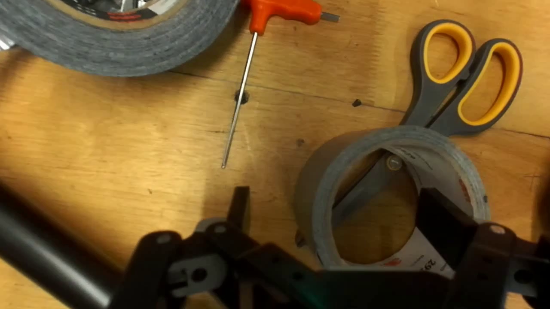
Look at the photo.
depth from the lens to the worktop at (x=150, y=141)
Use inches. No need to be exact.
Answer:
8 in
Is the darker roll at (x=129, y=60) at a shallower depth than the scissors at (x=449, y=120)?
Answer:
Yes
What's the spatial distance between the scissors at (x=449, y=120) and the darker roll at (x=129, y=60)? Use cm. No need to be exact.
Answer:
20 cm
